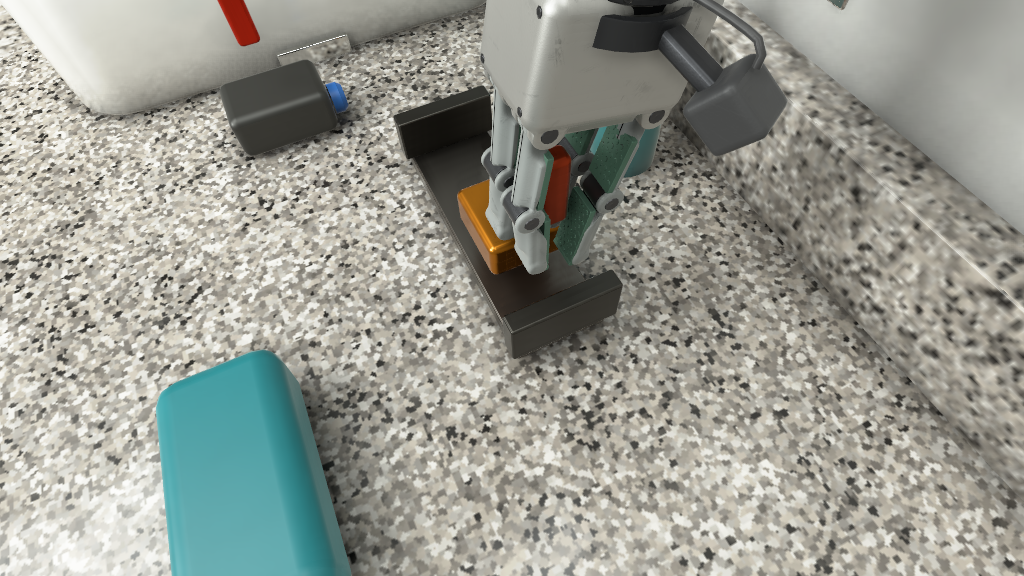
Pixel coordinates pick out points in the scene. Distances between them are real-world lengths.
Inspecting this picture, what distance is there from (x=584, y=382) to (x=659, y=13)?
240 mm

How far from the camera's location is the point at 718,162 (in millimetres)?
478

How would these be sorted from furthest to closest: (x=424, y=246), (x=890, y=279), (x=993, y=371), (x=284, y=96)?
(x=284, y=96) > (x=424, y=246) > (x=890, y=279) > (x=993, y=371)

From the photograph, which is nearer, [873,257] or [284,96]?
[873,257]

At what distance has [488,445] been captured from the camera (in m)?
0.368

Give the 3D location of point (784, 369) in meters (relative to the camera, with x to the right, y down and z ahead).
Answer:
(0.183, 0.055, 0.389)

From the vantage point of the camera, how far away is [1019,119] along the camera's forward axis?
0.300 m

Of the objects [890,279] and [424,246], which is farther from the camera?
[424,246]

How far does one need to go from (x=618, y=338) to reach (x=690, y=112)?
0.717 ft

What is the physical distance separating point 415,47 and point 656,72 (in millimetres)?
412

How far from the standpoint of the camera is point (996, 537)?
331mm

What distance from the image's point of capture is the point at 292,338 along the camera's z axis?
0.413m

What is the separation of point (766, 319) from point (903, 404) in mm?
97

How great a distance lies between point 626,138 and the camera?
27.6 cm

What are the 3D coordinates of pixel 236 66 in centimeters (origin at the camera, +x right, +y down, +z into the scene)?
(-26.1, -21.0, 54.9)

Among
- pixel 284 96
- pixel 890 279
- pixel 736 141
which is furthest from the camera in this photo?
pixel 284 96

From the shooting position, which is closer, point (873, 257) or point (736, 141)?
point (736, 141)

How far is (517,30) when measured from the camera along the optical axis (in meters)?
0.219

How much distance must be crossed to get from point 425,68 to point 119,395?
383 mm

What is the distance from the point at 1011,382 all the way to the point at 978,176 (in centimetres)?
11.6

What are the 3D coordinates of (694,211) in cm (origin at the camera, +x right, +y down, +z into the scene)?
(14.6, -6.1, 46.3)

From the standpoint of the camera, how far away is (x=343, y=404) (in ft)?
1.264

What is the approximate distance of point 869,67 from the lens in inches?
14.39
